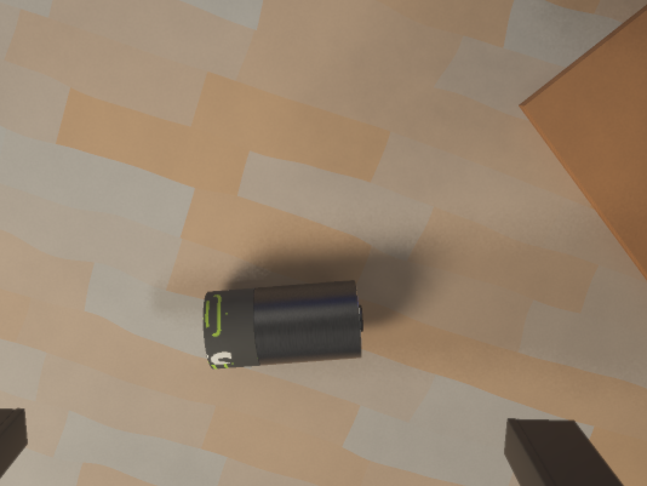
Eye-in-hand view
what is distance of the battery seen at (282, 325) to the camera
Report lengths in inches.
It's roughly 8.6 inches from the lens.
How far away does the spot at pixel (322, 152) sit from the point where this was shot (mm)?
Maybe 231 millimetres.
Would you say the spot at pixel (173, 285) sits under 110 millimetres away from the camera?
No
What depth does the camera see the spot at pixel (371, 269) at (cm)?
24.0 centimetres from the camera.
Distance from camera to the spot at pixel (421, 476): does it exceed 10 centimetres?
Yes
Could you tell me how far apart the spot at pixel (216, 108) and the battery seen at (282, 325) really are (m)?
0.075 metres or so.
